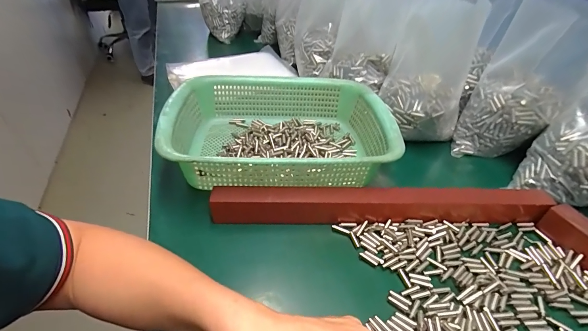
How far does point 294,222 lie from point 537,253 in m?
0.273

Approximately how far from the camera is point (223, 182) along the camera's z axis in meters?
0.356

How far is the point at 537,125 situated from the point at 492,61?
11.7cm

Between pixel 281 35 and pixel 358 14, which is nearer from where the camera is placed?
pixel 358 14

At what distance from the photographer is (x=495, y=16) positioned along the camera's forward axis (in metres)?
0.463

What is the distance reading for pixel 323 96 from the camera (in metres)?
0.504

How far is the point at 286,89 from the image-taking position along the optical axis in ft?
1.618

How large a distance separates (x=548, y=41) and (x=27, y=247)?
55.7 centimetres

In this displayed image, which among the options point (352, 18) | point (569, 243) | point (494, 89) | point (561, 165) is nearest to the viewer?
point (569, 243)

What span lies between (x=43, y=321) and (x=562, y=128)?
2.395ft

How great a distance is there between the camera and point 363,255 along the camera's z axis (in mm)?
323

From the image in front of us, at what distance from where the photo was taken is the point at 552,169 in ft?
1.243

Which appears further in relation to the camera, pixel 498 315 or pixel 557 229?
pixel 557 229

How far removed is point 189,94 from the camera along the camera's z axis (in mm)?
443

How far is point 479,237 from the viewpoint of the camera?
1.140ft

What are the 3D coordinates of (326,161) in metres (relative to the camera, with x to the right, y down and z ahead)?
(0.036, -0.004, 0.326)

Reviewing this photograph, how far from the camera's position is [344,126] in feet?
1.676

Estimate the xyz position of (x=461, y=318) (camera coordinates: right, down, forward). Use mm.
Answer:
(152, 139, 272)

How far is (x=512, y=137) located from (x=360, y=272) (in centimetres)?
31.2

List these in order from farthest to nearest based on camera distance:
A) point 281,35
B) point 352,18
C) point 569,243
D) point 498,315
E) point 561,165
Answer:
1. point 281,35
2. point 352,18
3. point 561,165
4. point 569,243
5. point 498,315

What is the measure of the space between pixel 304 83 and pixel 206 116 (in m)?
0.168

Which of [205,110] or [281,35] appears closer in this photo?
[205,110]

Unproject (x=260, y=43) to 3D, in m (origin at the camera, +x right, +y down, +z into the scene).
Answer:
(-0.093, -0.337, 0.827)
